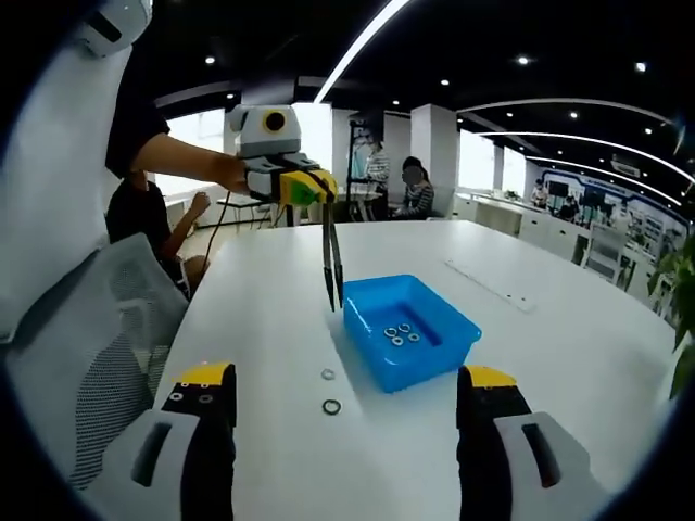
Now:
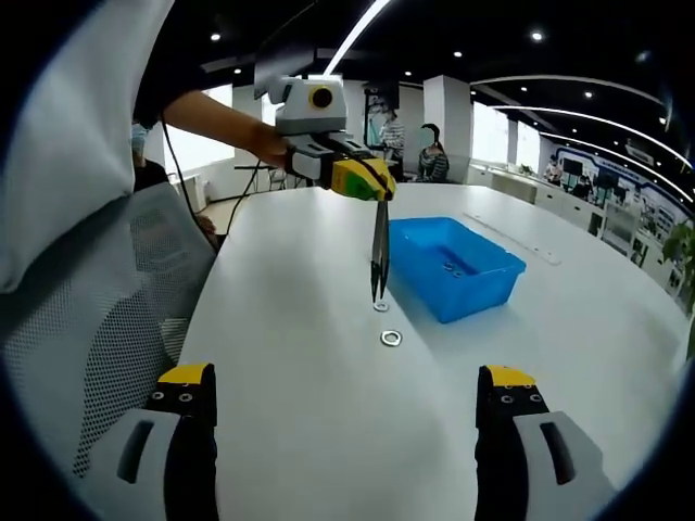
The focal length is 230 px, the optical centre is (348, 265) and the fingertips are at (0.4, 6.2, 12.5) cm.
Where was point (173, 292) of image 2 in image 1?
[149, 339]
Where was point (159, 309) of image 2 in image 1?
[138, 354]
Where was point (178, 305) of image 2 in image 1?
[154, 352]
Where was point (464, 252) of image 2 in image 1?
[423, 311]
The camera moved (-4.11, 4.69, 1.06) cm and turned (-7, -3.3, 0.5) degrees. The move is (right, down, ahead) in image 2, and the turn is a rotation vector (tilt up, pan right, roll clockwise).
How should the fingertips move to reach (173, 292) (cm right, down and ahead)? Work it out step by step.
In image 1: (149, 339)
Lens distortion: too large to triangulate
Depth by eye ≈ 23.6 cm
Right of the camera ≈ -23.1 cm
Down from the camera ≈ 3.6 cm
Offset = (right, down, depth) - fingertips = (-23.1, 3.6, 23.6) - (0.4, 6.2, 12.5) = (-23.5, -2.6, 11.1) cm
Would closing now pinch that exact spot? no
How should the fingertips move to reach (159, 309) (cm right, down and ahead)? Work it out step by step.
In image 1: (138, 354)
Lens distortion: too large to triangulate
Depth by eye ≈ 20.1 cm
Right of the camera ≈ -22.7 cm
Down from the camera ≈ 5.3 cm
Offset = (right, down, depth) - fingertips = (-22.7, 5.3, 20.1) - (0.4, 6.2, 12.5) = (-23.1, -0.9, 7.6) cm
Would closing now pinch that exact spot? no
